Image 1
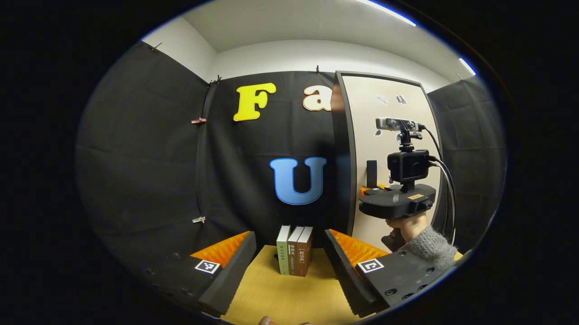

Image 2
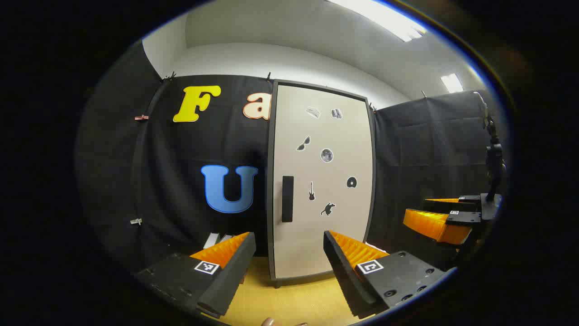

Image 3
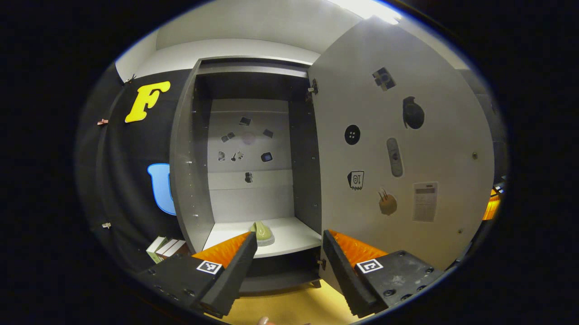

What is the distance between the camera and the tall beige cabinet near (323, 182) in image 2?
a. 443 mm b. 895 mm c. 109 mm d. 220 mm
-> a. 443 mm
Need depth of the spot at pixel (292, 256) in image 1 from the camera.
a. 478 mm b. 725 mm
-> a. 478 mm
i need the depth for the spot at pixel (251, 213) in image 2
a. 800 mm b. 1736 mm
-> a. 800 mm
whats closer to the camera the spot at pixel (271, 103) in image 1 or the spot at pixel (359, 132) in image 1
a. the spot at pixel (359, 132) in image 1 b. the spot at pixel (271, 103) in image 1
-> a. the spot at pixel (359, 132) in image 1
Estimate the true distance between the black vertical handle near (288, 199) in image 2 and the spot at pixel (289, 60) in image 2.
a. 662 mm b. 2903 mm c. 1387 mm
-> c. 1387 mm
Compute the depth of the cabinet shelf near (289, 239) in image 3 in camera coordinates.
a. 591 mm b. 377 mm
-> b. 377 mm
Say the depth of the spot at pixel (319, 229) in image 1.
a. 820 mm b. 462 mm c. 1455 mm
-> a. 820 mm
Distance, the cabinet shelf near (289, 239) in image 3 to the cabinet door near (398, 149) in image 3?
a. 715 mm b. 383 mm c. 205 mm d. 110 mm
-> b. 383 mm
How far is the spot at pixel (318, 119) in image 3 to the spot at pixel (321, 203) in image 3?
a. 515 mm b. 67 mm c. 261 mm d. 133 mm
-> c. 261 mm
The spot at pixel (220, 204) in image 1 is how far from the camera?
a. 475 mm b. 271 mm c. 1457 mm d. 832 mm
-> d. 832 mm
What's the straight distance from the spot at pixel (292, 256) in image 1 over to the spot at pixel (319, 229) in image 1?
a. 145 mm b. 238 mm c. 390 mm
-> c. 390 mm
